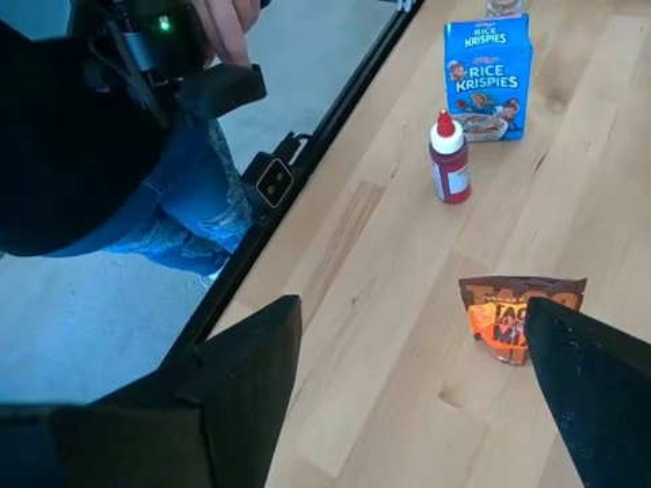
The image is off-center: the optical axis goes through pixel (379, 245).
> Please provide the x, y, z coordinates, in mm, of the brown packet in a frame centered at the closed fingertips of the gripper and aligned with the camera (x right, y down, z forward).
72, 19, 190
